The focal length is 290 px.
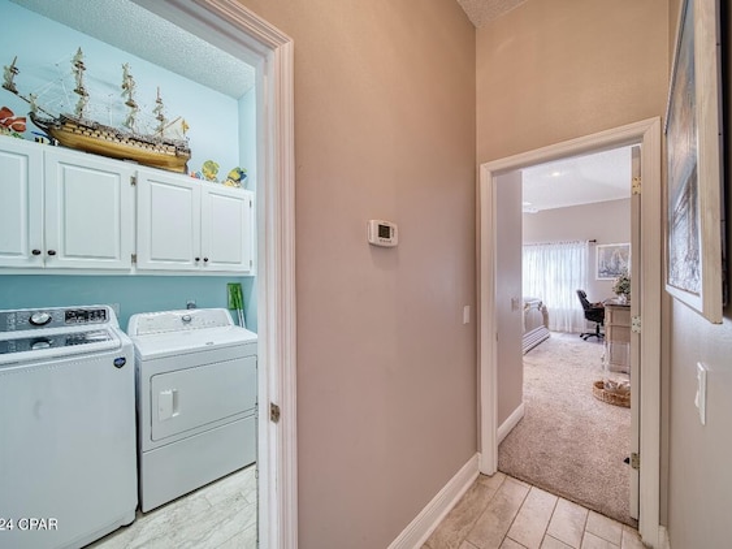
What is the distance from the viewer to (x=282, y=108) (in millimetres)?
955

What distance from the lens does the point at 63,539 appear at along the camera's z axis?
1.52m

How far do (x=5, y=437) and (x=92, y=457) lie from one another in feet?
1.18

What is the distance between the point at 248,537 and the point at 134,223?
7.03 ft

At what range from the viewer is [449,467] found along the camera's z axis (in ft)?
5.60

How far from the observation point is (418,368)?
1.49 m

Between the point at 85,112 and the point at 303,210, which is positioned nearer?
the point at 303,210

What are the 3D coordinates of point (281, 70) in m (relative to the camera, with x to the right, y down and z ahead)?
(-0.27, -0.67, 0.96)

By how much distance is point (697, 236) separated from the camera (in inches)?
21.7

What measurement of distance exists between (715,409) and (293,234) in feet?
3.73

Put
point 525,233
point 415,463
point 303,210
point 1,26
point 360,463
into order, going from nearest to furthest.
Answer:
point 303,210 → point 360,463 → point 415,463 → point 1,26 → point 525,233

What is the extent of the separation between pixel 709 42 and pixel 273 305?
1.16 meters

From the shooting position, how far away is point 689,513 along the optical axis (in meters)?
0.81

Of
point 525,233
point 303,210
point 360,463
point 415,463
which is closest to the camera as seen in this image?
point 303,210

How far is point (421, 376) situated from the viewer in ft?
4.98

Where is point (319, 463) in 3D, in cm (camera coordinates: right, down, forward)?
(-17, 70, 107)

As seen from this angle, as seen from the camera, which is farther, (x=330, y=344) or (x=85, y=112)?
(x=85, y=112)

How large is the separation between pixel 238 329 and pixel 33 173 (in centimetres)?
154

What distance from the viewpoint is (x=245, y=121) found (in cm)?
289

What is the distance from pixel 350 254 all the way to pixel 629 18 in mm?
1882

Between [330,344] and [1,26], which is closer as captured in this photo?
[330,344]

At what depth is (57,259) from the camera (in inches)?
72.9

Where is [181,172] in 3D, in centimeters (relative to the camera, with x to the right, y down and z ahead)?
(-147, -82, 239)
